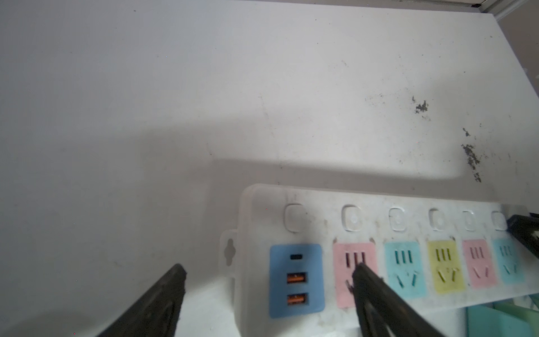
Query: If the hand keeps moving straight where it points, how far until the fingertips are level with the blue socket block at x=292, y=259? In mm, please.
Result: Something like 14 millimetres.
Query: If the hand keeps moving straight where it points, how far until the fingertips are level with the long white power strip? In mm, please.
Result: Something like 42 millimetres.
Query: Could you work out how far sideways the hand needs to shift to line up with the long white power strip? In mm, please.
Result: Best guess: 137 millimetres to the right.
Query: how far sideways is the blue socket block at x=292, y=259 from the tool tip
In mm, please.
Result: Roughly 15 millimetres to the right for the blue socket block at x=292, y=259.
